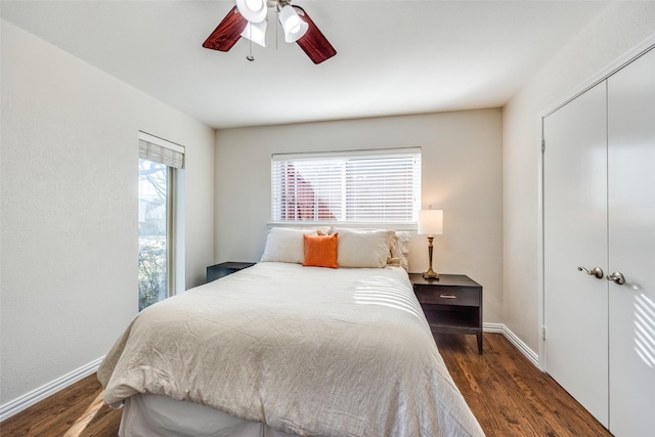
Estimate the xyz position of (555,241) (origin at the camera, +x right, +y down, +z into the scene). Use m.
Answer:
(1.72, 0.17, 2.07)

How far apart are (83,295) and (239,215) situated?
184cm

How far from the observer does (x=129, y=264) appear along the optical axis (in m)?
2.53

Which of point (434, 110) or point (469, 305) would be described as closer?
point (469, 305)

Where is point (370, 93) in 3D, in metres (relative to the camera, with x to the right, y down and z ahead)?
(0.42, -1.21, 2.66)

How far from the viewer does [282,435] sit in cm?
125

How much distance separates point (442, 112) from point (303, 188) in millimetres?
1871

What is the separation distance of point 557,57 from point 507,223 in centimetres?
153

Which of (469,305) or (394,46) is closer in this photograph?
(394,46)

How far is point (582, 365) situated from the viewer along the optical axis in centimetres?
176

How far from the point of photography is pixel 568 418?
1.66 m

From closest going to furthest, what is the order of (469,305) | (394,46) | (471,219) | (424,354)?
(424,354) → (394,46) → (469,305) → (471,219)

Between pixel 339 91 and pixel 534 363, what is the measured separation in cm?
292

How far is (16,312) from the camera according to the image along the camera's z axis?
1738mm

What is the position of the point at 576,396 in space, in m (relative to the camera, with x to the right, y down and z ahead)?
(1.65, 1.18, 1.81)

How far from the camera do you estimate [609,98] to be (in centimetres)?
156

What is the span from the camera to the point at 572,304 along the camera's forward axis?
1.87 meters

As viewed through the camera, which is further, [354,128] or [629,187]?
[354,128]

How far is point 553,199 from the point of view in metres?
2.09

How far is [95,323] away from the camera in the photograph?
221 centimetres

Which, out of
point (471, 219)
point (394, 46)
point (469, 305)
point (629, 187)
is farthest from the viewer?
point (471, 219)

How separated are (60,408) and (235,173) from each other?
8.88 ft

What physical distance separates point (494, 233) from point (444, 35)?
2.11 metres
